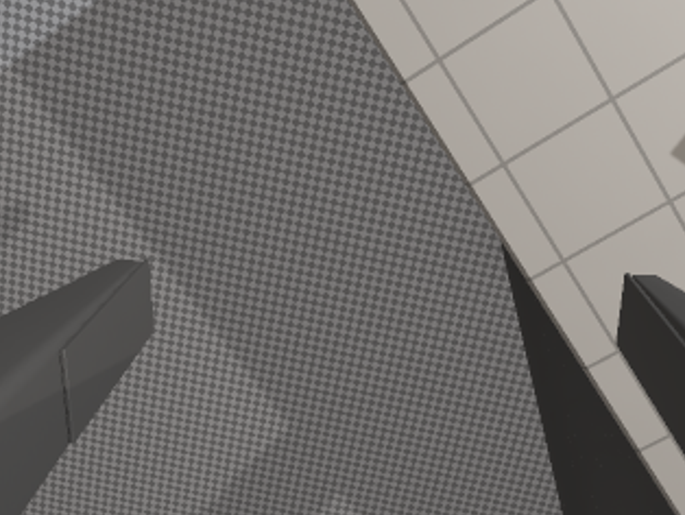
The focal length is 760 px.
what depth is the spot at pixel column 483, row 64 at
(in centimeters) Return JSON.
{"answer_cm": 25.8}
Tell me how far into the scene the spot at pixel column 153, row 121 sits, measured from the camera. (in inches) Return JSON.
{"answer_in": 47.0}
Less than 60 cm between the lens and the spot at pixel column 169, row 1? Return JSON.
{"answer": false}
